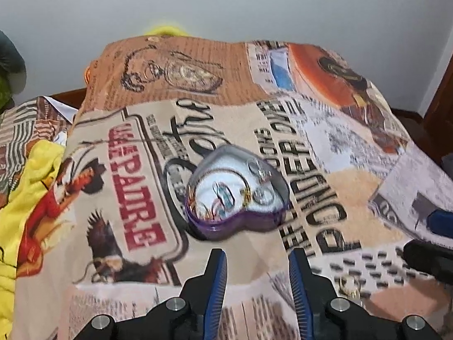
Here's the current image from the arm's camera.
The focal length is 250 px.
Operator: What's the grasp width for the heart-shaped purple tin at (x=236, y=192)?
Robot: approximately 10.0 cm
